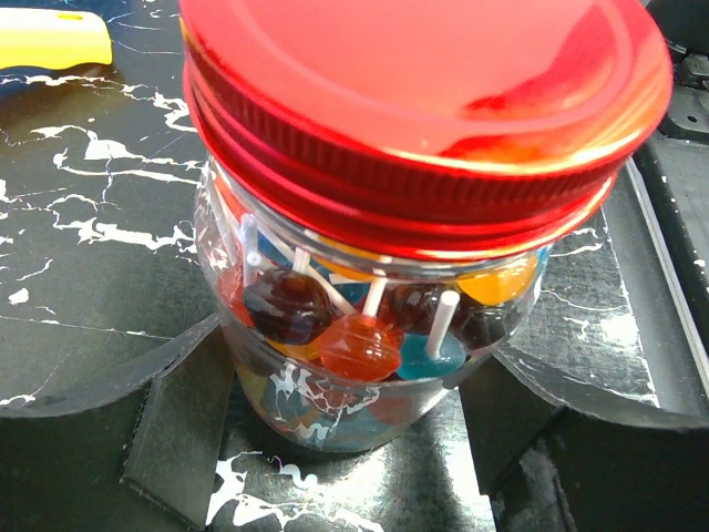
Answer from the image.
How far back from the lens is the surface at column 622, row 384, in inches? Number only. 7.0
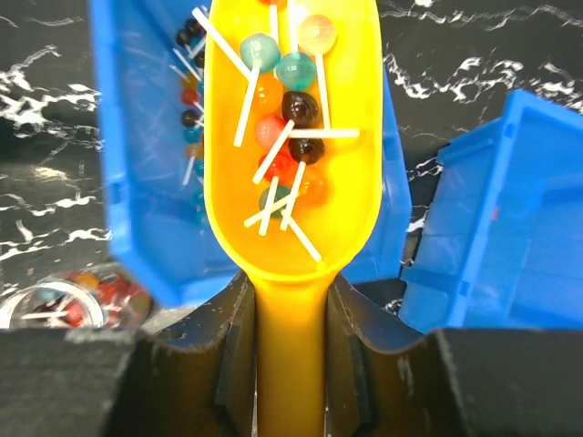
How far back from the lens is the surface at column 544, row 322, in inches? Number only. 14.0
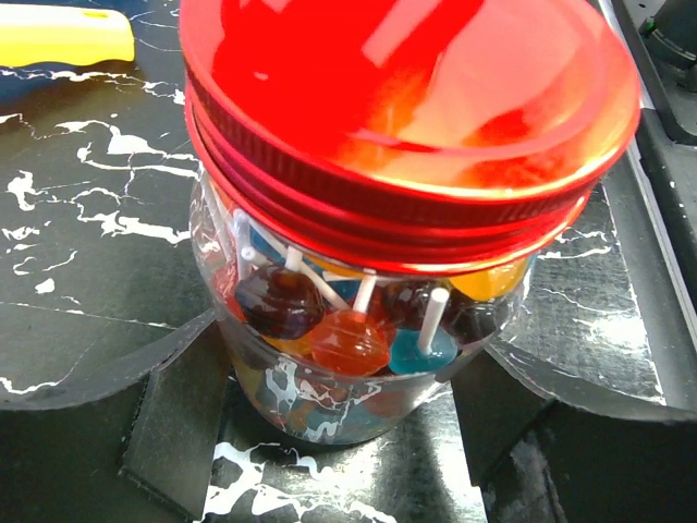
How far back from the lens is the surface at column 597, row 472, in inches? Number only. 2.5
